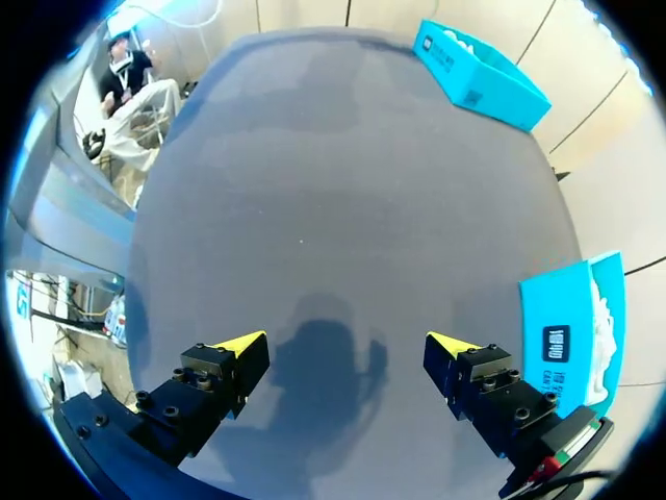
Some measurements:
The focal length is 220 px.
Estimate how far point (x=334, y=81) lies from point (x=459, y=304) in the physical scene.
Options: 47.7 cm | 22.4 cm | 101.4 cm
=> 47.7 cm
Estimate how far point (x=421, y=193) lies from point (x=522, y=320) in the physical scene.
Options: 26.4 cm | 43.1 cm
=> 26.4 cm
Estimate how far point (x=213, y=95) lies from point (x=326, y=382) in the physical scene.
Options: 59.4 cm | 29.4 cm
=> 59.4 cm
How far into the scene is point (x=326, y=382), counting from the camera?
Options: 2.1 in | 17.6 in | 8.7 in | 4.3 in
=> 8.7 in
